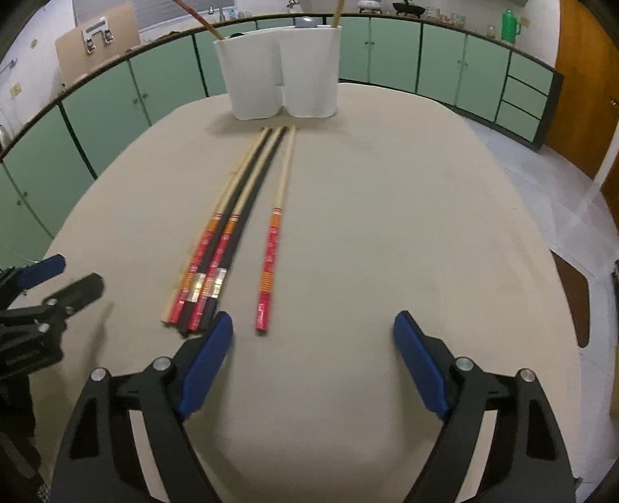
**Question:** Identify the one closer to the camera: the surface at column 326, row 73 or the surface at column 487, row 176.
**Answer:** the surface at column 487, row 176

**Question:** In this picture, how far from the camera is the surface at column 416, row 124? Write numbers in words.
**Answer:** ten inches

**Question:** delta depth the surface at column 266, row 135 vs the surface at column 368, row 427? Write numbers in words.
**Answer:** six inches

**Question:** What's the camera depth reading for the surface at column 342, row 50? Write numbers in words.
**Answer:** sixty-eight inches

